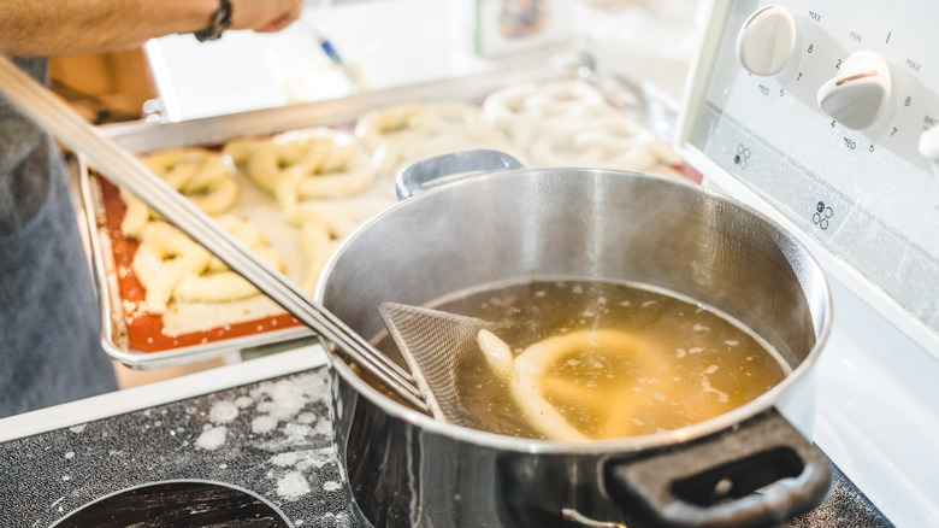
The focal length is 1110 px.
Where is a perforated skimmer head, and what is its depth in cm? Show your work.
Location: (435, 352)
Edge pixels: (415, 306), (466, 426)
Size in pixels = sqrt((466 - 415)^2 + (426 - 306)^2) = 130 px
Physical size ≈ 7.7 cm
Depth = focal length * physical size / size in pixels = 1110 * 7.7 / 130 = 65.7 cm
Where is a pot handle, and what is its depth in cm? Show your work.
Location: (450, 170)
Edge pixels: (395, 182), (517, 159)
Size in pixels = sqrt((517 - 395)^2 + (182 - 159)^2) = 124 px
Physical size ≈ 8.6 cm
Depth = focal length * physical size / size in pixels = 1110 * 8.6 / 124 = 77.0 cm
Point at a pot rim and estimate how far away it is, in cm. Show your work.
Location: (607, 443)
Edge pixels: (332, 367), (824, 345)
Size in pixels = sqrt((824 - 332)^2 + (367 - 345)^2) = 492 px
Physical size ≈ 22.9 cm
Depth = focal length * physical size / size in pixels = 1110 * 22.9 / 492 = 51.7 cm
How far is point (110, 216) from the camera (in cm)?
114.2
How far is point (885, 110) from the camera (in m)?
0.61
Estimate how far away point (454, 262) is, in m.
0.76
